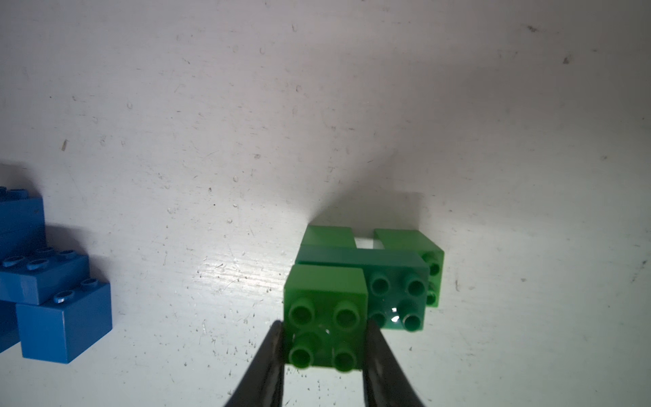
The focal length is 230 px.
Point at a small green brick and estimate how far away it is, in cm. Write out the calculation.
Position in the image: (333, 236)
Edge pixels: (304, 235), (354, 237)
Apparent size = sqrt((354 - 304)**2 + (237 - 235)**2) = 50 px
Physical size ~ 3.2 cm
Distance = focal length * physical size / apparent size = 230 * 3.2 / 50 = 14.7 cm
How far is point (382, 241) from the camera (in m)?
0.143
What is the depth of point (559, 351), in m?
0.174
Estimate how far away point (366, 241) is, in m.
0.165
